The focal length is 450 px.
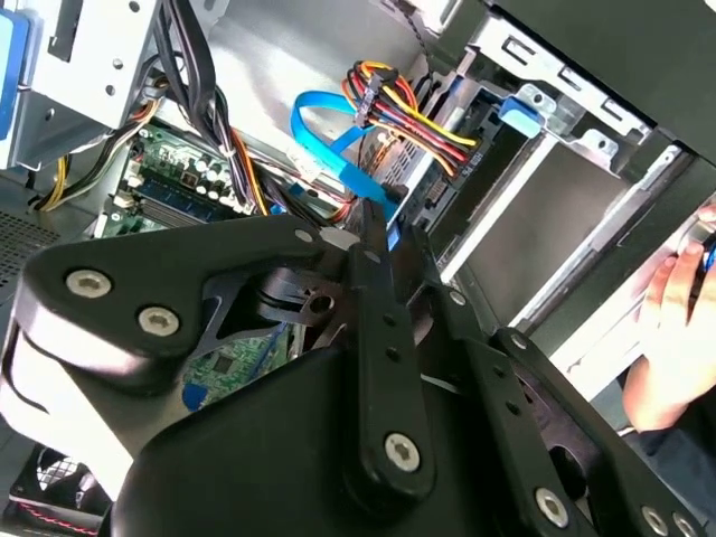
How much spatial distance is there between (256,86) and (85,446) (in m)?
0.290

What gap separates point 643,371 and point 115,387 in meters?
0.525

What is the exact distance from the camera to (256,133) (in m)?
0.328

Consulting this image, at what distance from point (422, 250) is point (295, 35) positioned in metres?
0.219

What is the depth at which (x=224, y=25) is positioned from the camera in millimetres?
293

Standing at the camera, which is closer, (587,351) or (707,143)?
(707,143)

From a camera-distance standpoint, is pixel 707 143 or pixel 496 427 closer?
pixel 496 427

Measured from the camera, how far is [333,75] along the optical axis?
31.2 cm

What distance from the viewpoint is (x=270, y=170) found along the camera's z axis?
288 mm

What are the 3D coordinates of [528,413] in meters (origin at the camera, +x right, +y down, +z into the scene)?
(0.034, 0.029, 0.088)

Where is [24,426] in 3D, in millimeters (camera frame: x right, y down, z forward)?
(-60, 29, 80)

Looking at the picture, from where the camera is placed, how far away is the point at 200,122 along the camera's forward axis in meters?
0.244

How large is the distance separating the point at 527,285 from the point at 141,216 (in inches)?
10.88

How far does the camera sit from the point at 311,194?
0.294 m

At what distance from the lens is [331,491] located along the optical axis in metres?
0.064

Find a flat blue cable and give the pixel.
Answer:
(331, 159)

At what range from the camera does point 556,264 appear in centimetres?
23.7

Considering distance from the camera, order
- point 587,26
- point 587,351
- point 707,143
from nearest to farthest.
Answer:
point 587,26 < point 707,143 < point 587,351
